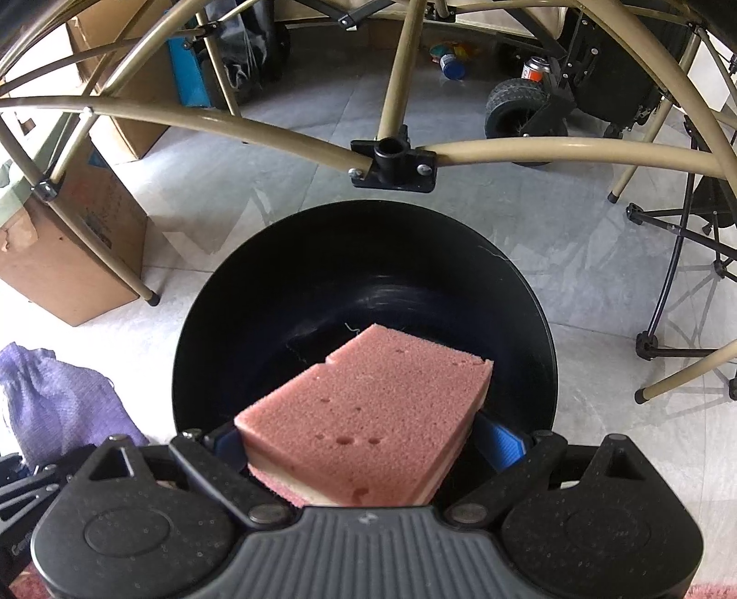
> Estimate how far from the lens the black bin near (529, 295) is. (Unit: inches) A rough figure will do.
The black bin near (529, 295) sits about 7 inches away.
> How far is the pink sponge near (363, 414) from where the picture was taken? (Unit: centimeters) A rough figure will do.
Estimated at 11 centimeters.
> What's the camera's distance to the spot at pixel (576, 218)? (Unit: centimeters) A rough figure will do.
Roughly 54 centimeters from the viewpoint.
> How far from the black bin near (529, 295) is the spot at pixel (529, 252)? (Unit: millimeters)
It comes to 393 millimeters.
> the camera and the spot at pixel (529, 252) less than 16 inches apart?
nope
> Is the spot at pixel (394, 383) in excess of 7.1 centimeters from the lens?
yep
